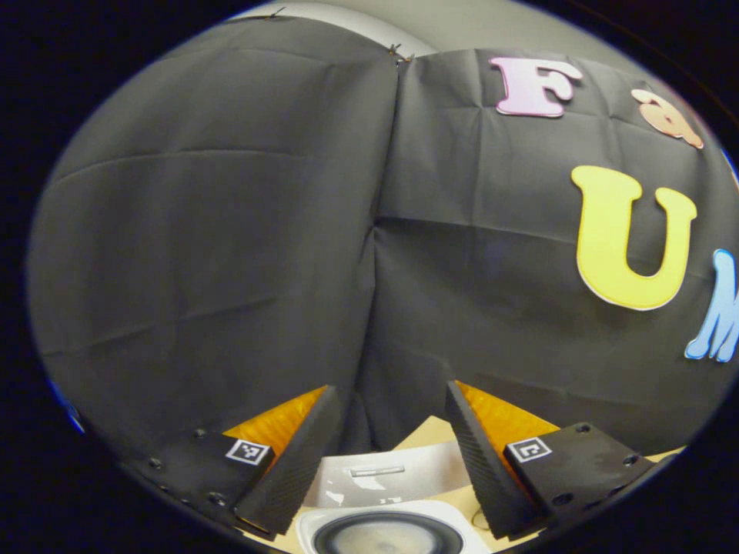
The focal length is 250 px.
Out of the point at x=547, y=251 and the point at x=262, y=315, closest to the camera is the point at x=547, y=251.
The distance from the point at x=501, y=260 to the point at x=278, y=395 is 0.74 m.
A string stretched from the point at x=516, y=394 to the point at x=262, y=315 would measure 0.70 m.
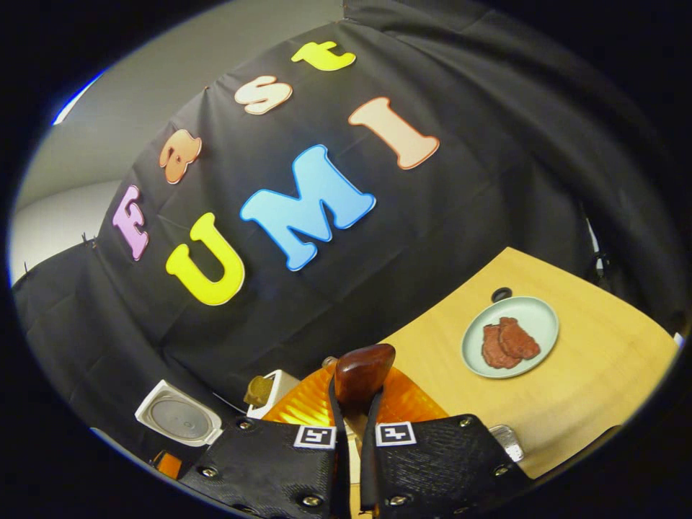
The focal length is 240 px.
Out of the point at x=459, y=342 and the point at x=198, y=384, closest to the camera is the point at x=459, y=342.
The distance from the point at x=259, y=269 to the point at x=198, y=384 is 0.67 m.
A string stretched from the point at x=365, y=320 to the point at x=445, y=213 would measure 0.45 m.
